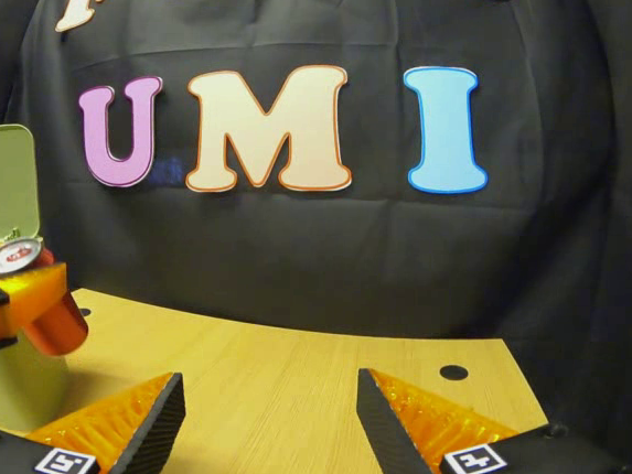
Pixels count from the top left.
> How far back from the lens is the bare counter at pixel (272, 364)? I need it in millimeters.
It's 625 millimeters away.
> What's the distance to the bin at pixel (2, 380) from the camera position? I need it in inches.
The camera is 10.3 inches from the bin at pixel (2, 380).
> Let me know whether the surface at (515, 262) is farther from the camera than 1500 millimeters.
nope
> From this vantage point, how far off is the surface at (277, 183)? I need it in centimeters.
72.6 centimeters.
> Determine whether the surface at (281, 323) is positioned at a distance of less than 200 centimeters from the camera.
yep
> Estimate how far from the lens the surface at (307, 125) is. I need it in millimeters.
The surface at (307, 125) sits about 697 millimeters away.
